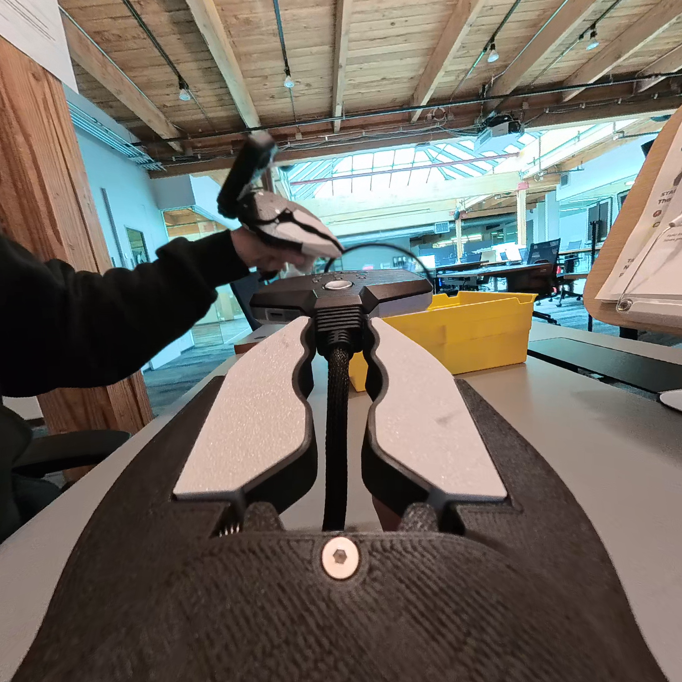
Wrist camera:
* **which farther the black switch @ column 340, row 293 or point column 169, row 396:** point column 169, row 396
* **point column 82, row 490 range from camera (mm):** 287
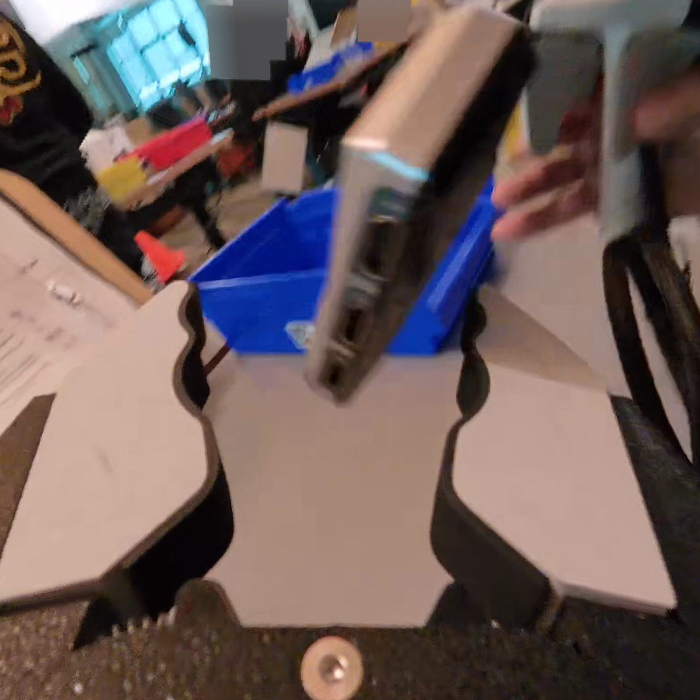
* **which farther the silver HDMI switch @ column 411, row 183 or the blue bin @ column 256, row 287:** blue bin
* **point column 534, row 512 range from camera (mm):** 70
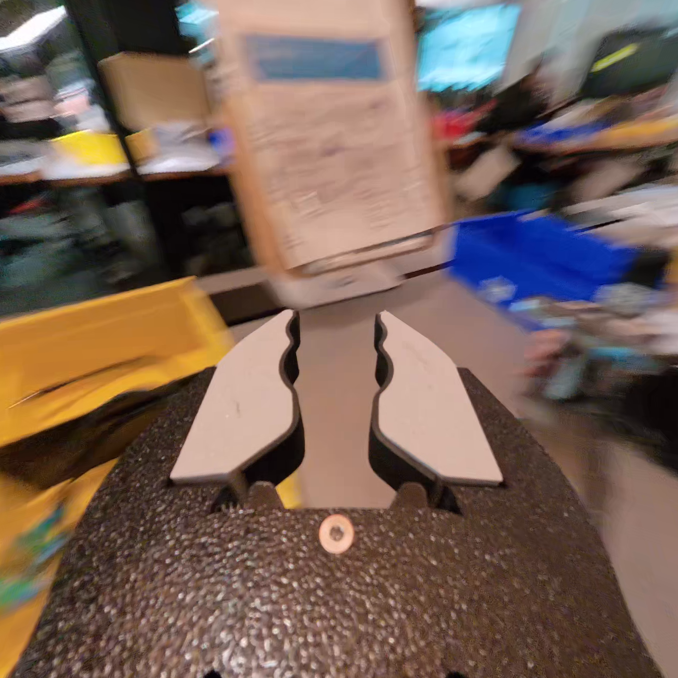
* **which farther point column 326, row 61 or point column 545, row 101:** point column 545, row 101
* **the cardboard box @ column 330, row 147 range from camera (mm):** 390
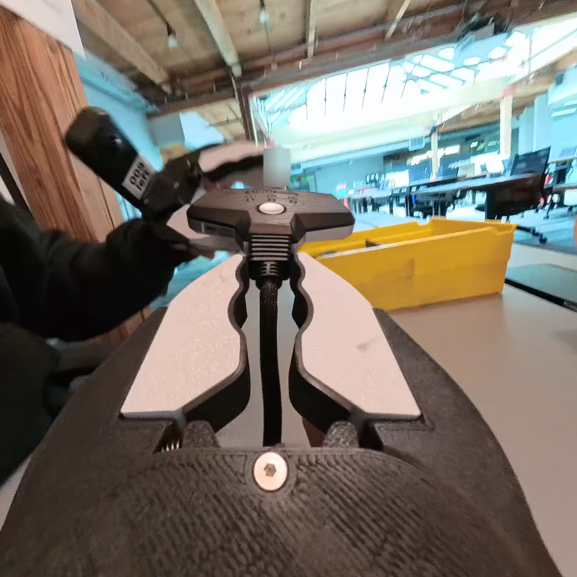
* **which farther the grey table @ column 496, row 358 or the wooden post @ column 26, row 104:** wooden post
* **the yellow bin @ column 424, row 267 range from camera (mm):** 410
